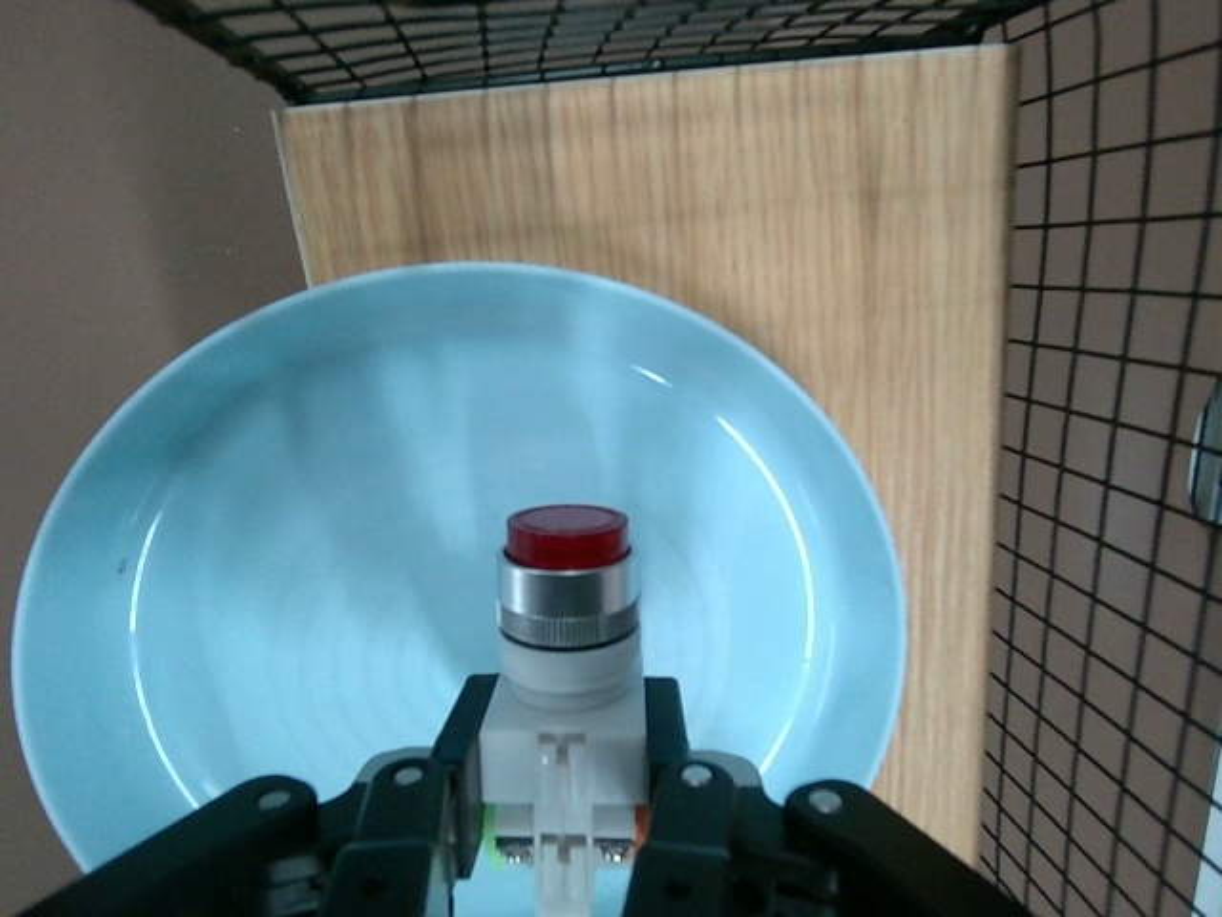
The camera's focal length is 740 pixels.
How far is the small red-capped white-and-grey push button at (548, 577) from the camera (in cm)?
13.7
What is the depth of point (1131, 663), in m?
0.409
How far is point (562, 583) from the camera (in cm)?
13.3
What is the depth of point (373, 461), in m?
0.157
